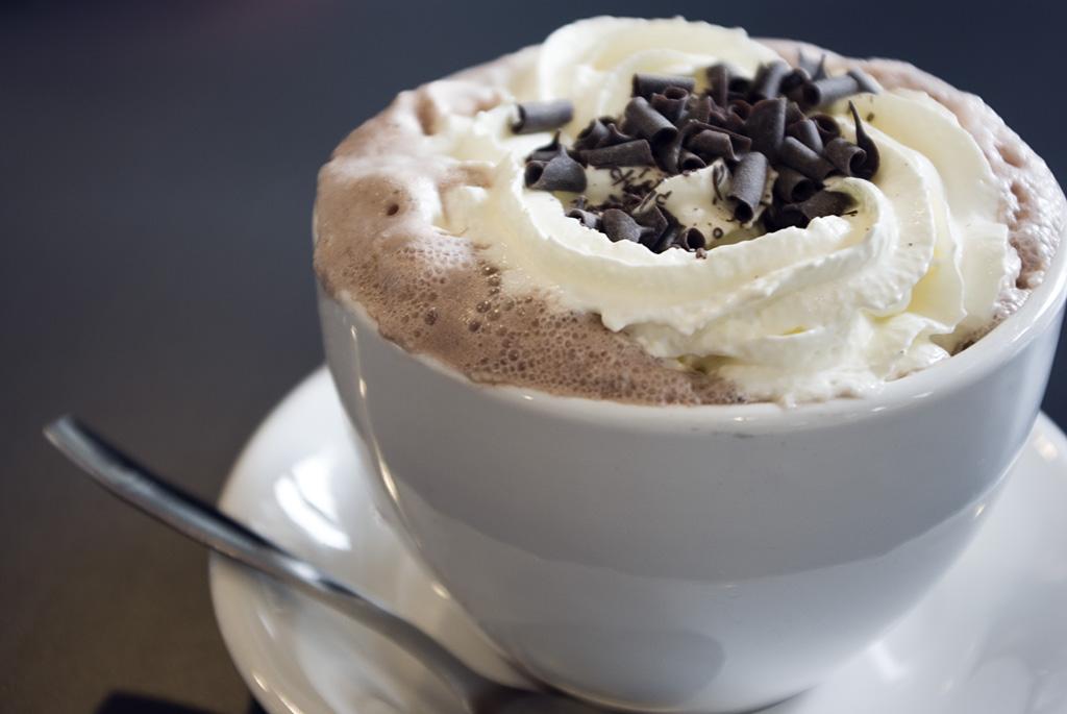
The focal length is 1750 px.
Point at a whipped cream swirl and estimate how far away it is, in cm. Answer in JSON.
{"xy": [748, 281], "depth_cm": 19.7}
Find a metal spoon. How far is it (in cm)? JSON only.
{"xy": [288, 569], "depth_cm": 24.3}
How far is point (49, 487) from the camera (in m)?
0.292
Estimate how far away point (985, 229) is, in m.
0.208
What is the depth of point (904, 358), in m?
0.195
